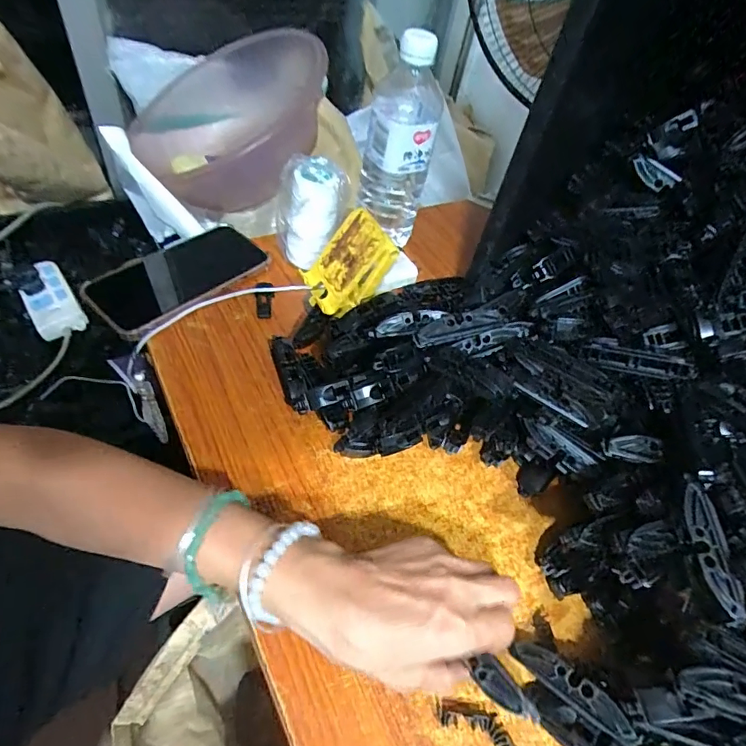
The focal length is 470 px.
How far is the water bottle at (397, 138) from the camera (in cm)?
49.1
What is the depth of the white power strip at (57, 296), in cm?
83.3
